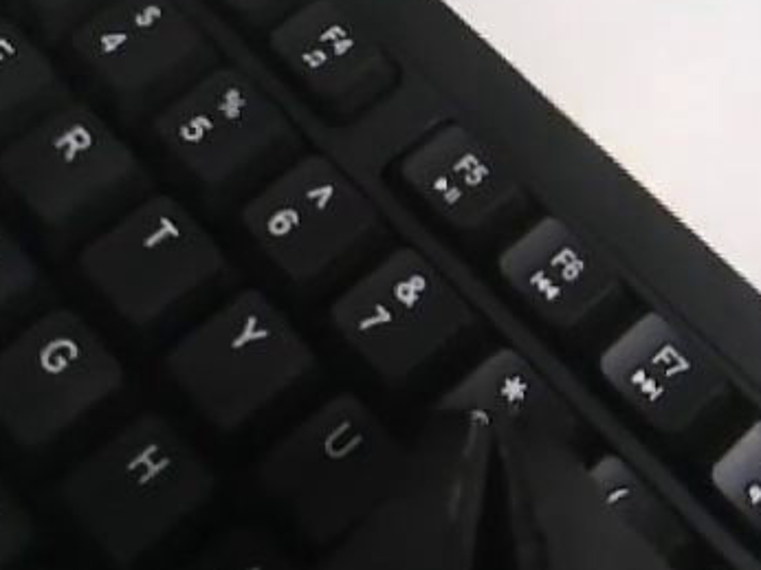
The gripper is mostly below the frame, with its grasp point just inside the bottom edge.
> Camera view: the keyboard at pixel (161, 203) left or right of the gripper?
For the keyboard at pixel (161, 203), it's left.
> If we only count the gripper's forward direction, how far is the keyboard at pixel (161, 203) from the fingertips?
Something like 3.9 cm.
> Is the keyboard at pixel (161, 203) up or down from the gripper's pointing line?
Move up.
